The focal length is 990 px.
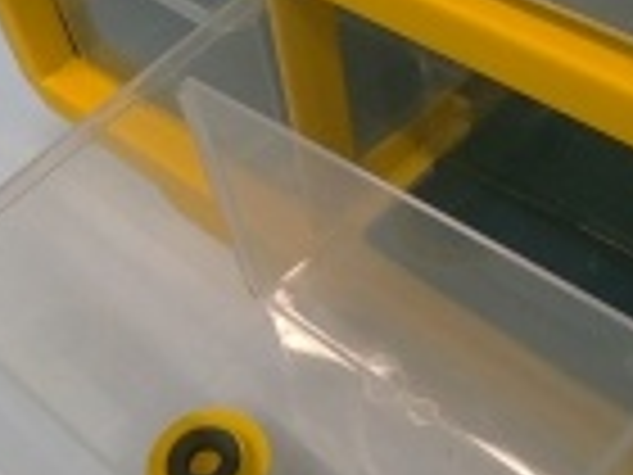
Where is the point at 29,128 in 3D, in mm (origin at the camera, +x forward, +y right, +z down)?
(357, -104, -39)

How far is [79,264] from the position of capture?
20.8 centimetres

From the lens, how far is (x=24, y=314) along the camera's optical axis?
20.0 centimetres

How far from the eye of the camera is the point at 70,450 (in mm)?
145

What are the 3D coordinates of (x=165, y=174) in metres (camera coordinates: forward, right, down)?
(0.214, -0.033, -0.013)

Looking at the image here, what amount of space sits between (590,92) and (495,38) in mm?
19

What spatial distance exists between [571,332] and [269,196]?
0.245 feet

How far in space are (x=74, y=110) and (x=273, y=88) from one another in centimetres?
12.2

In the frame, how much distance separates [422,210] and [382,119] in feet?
0.303

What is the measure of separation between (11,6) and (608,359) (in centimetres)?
22.9

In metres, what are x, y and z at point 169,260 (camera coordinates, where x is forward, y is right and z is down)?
(0.233, -0.035, 0.006)

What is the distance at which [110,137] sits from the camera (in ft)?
0.651

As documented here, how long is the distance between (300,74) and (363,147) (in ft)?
0.118

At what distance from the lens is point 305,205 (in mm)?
204

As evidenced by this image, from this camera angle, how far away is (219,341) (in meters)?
0.263

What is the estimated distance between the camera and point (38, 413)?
0.495 feet

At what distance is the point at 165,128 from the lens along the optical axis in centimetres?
20.7

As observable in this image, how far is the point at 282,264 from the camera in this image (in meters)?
0.237
